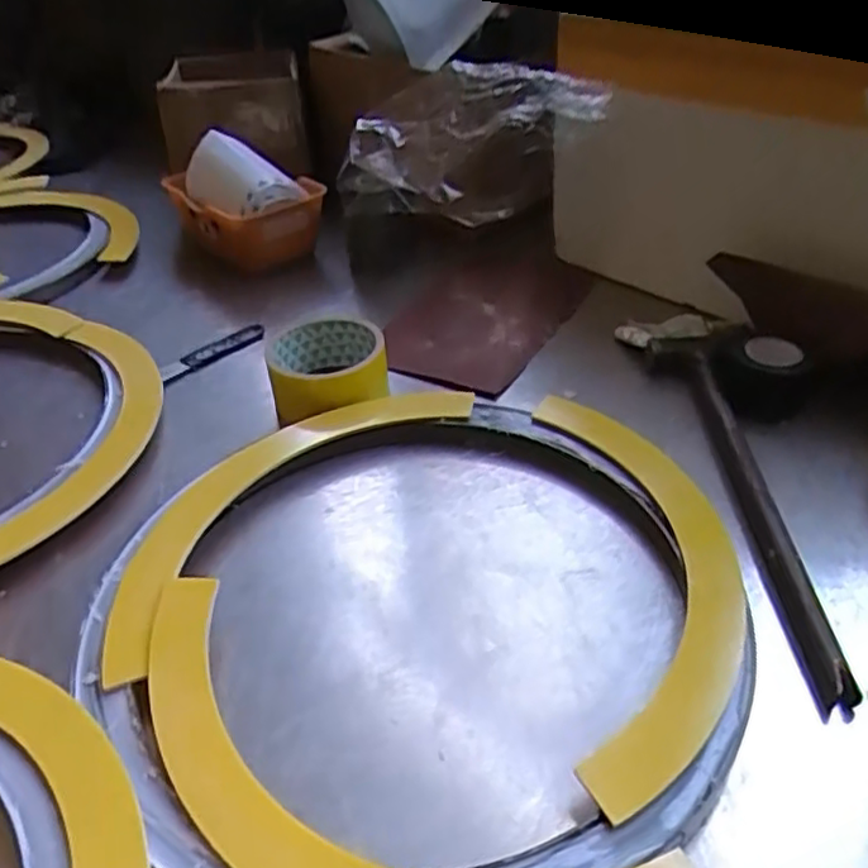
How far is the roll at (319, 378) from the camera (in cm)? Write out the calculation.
Edges: (269, 381), (385, 345)
Real size: about 8.9 cm
Size in pixels = sqrt((385 - 269)^2 + (381 - 345)^2) = 121 px
Focal length: about 780 px
Distance = focal length * real size / size in pixels = 780 * 8.9 / 121 = 57.4 cm
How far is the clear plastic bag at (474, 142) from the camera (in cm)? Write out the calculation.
Edges: (345, 214), (610, 91)
Real size: about 24.7 cm
Size in pixels = sqrt((610 - 345)^2 + (214 - 91)^2) = 292 px
Distance = focal length * real size / size in pixels = 780 * 24.7 / 292 = 66.0 cm
